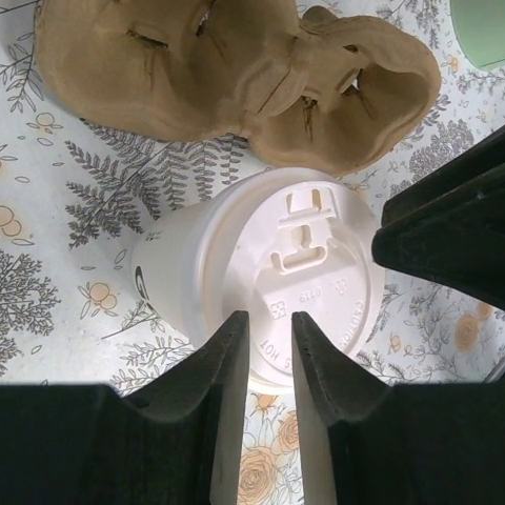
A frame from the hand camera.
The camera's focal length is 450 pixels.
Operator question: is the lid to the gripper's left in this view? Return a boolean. False
